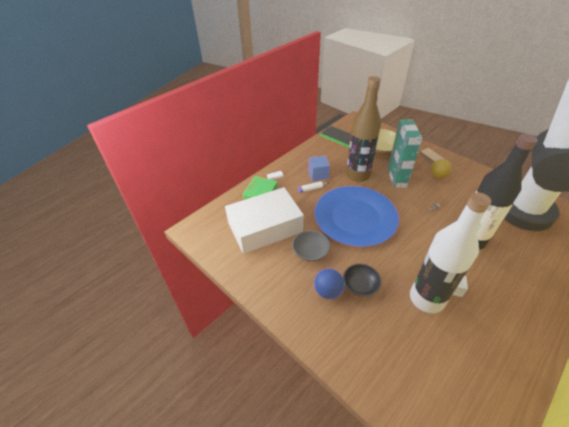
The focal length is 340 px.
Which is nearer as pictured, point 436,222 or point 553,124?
point 553,124

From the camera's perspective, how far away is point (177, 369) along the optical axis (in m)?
1.572

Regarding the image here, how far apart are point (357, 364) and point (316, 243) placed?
30.4 cm

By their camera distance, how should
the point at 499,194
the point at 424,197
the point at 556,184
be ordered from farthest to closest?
the point at 424,197
the point at 556,184
the point at 499,194

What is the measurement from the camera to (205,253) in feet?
2.818

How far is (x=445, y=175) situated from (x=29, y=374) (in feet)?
6.311

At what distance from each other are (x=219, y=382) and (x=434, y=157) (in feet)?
4.199

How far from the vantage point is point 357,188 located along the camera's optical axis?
0.997 meters

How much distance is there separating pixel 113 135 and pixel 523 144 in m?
0.923

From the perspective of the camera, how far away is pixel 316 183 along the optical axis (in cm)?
100.7

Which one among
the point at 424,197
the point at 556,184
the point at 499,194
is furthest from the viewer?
the point at 424,197

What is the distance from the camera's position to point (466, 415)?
1.973 feet

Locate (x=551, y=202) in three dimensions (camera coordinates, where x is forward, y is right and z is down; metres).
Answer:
(0.857, 0.665, -0.028)

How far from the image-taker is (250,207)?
34.55 inches

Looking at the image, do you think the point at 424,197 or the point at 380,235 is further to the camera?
the point at 424,197

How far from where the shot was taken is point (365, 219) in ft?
3.033

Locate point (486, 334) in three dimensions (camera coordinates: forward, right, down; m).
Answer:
(0.701, 0.412, 0.247)

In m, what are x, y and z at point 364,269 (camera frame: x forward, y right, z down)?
(0.800, 0.185, 0.129)

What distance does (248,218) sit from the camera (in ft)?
2.795

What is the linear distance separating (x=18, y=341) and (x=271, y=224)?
163.7 cm

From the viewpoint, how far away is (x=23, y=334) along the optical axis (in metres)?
1.706

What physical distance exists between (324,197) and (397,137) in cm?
26.5

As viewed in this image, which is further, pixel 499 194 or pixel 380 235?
pixel 380 235
